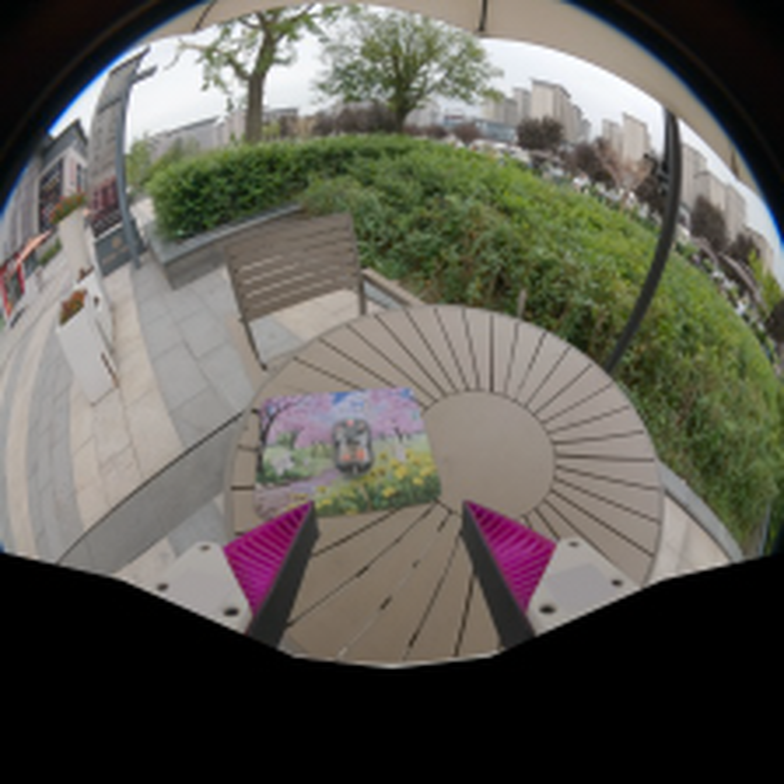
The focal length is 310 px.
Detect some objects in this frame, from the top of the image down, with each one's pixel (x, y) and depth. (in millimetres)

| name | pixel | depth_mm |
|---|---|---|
| brown slatted chair | [278, 264] | 953 |
| colorful floral placemat | [344, 453] | 432 |

